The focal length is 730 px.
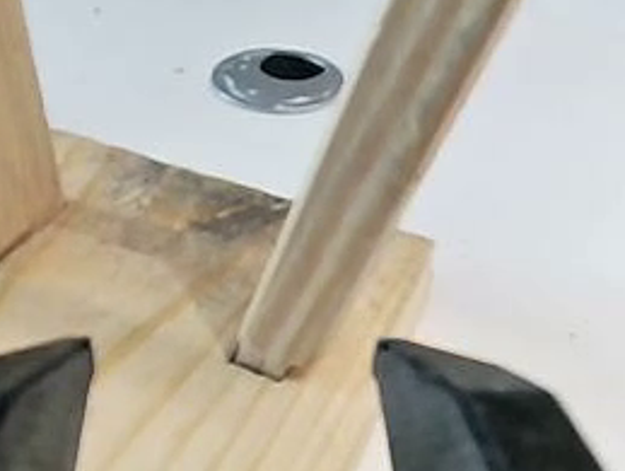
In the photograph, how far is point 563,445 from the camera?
0.07 meters

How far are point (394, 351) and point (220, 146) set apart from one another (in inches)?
7.99

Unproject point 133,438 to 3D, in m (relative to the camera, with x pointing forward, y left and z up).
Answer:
(0.147, 0.037, -0.043)

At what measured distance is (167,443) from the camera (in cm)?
14.7

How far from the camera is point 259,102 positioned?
317mm

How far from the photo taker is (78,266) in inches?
7.44

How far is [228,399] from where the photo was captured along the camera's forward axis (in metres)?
0.16

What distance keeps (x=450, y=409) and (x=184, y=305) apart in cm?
11.5

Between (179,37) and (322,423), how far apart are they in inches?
10.24

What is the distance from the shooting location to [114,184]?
22.0 cm

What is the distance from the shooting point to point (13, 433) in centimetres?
6.7

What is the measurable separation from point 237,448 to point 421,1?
3.52 inches

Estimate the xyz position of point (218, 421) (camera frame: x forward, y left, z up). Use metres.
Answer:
(0.154, 0.020, -0.040)

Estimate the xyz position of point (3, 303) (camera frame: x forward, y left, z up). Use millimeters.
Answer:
(175, 77, -16)

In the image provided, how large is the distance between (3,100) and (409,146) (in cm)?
10.2

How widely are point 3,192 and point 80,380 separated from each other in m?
0.10

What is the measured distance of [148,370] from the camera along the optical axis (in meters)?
0.16

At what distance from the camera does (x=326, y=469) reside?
0.15 meters
